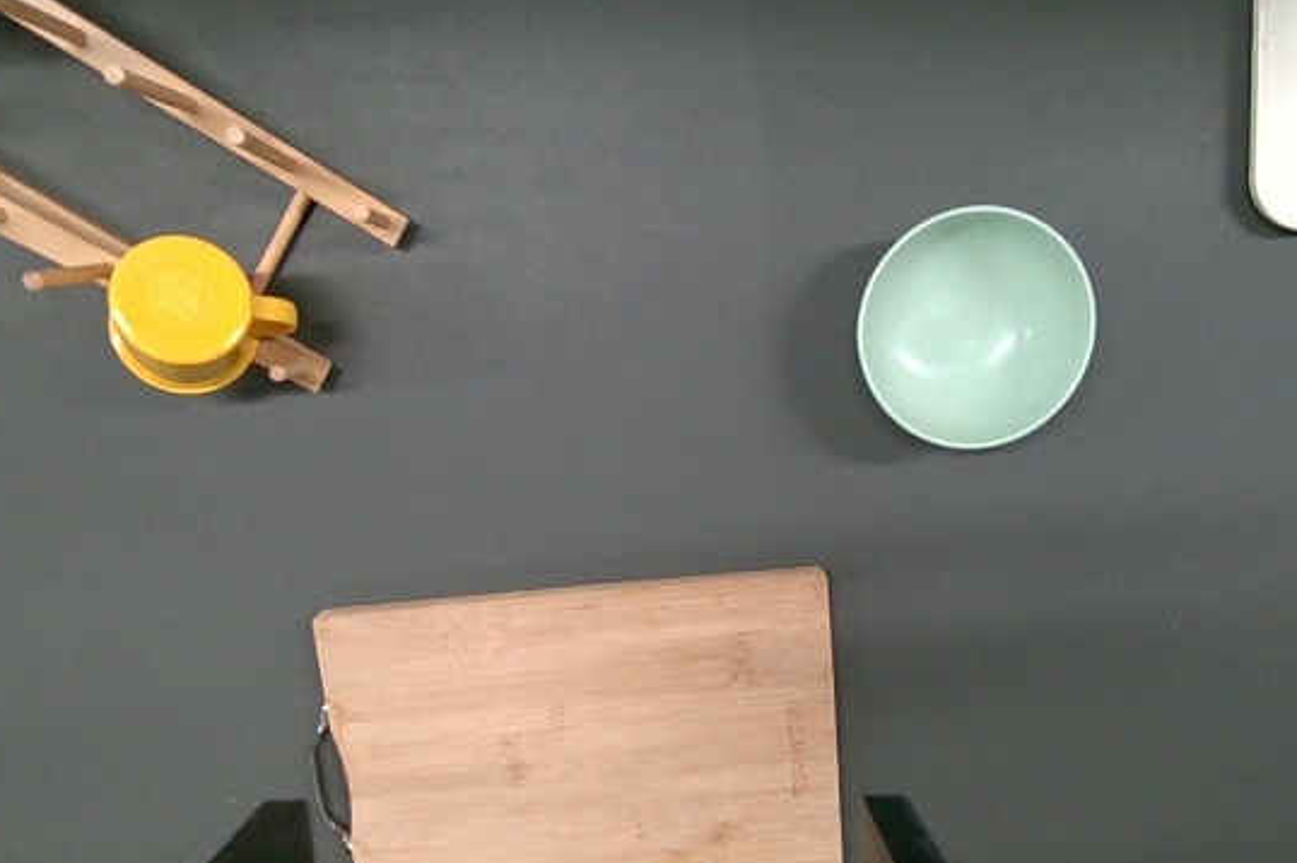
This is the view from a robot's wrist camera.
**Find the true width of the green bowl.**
About 13.7 cm across.

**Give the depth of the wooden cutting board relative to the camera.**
Around 61.5 cm.

